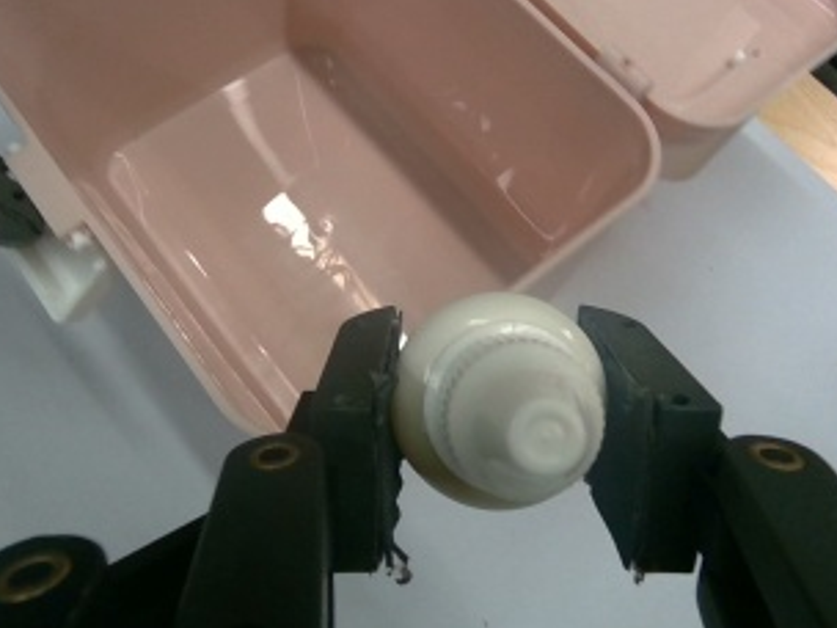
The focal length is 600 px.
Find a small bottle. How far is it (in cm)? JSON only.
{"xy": [499, 373], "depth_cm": 7.7}
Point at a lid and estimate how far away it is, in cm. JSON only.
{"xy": [703, 50], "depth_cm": 25.0}
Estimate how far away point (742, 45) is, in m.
0.25
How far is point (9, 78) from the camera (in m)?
0.22
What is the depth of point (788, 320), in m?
0.31
